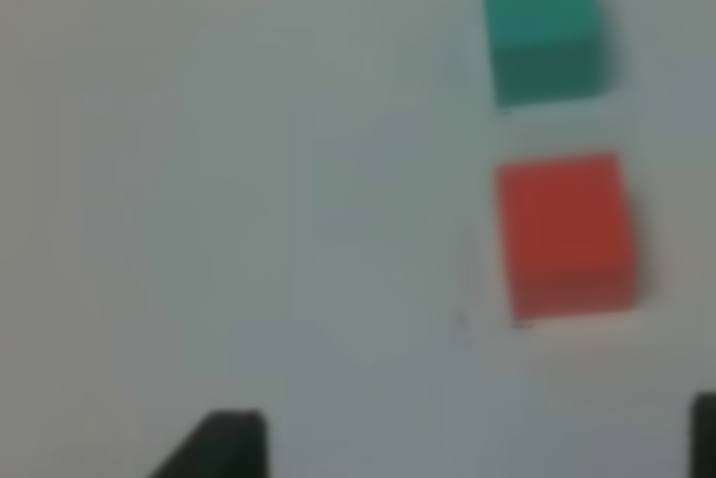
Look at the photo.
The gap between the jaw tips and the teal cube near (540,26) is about 27.6 cm.
